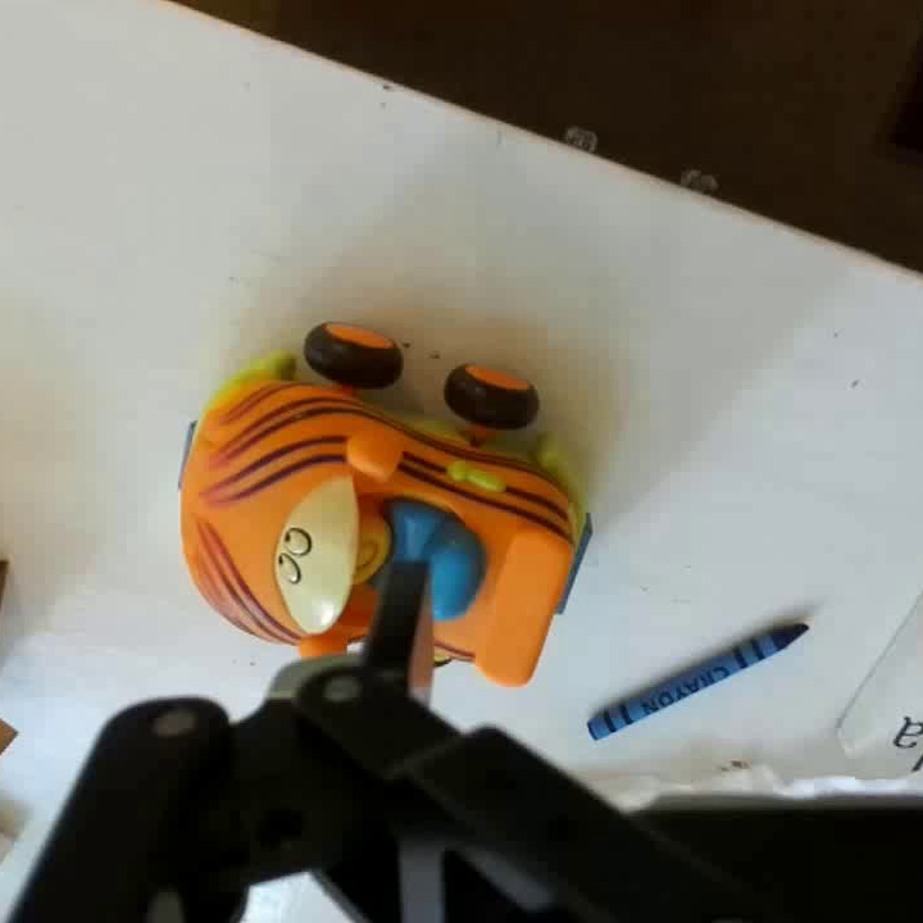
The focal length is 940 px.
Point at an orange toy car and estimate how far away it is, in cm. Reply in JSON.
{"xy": [332, 489], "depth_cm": 24.8}
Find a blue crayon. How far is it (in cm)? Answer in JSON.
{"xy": [765, 645], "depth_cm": 32.4}
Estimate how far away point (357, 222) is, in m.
0.278
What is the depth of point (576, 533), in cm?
27.2
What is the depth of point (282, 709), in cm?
11.7
